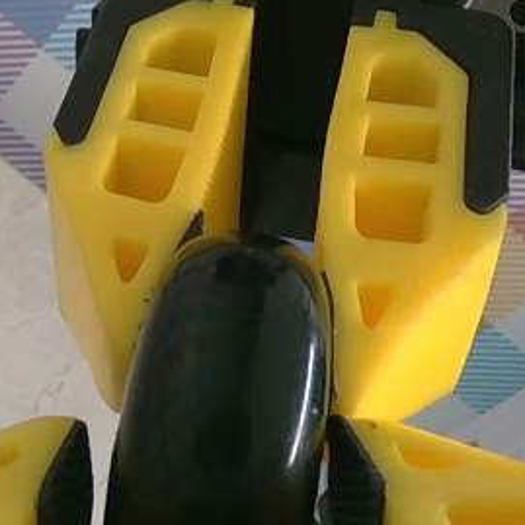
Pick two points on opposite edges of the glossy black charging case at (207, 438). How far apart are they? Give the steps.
Real span ≈ 2.1 cm
Endpoints: (119, 427), (320, 454)
Span in pixels = sqrt((320 - 119)^2 + (454 - 427)^2) = 203 px
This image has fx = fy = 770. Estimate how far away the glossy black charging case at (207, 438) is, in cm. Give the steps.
Distance from the camera = focal length * real span / span in pixels = 770 * 2.1 / 203 = 8.0 cm
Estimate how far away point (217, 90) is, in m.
0.117
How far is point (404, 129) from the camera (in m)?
0.113
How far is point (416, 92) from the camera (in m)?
0.121
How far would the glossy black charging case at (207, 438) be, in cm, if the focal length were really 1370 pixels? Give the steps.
Distance from the camera = focal length * real span / span in pixels = 1370 * 2.1 / 203 = 14.2 cm
